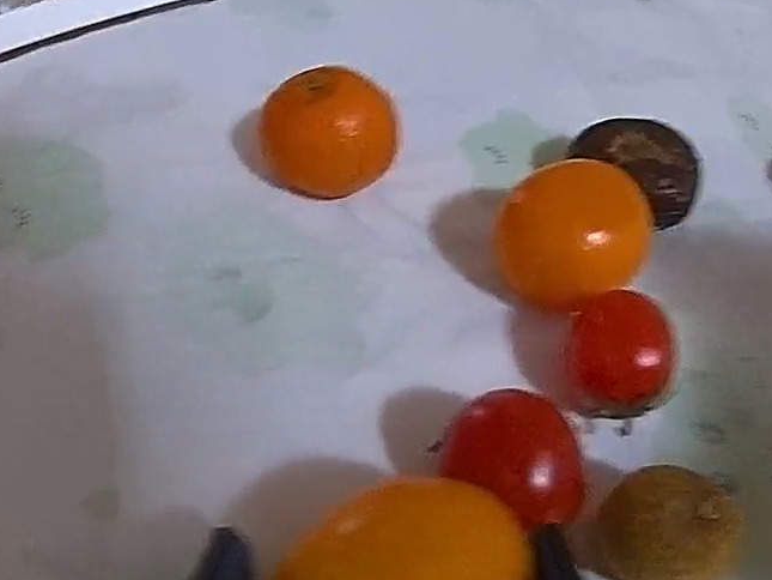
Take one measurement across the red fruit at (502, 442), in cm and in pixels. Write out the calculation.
Real size: about 2.7 cm
Opposite edges: (458, 414), (584, 493)
Apparent size = sqrt((584 - 458)^2 + (493 - 414)^2) = 149 px
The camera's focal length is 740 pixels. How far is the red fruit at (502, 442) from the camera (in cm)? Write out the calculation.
Distance = focal length * real size / apparent size = 740 * 2.7 / 149 = 13.4 cm
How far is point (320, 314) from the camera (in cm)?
17.8
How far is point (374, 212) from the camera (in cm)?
20.5
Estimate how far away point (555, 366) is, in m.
0.17
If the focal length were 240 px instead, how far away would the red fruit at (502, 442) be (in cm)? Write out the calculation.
Distance = focal length * real size / apparent size = 240 * 2.7 / 149 = 4.3 cm
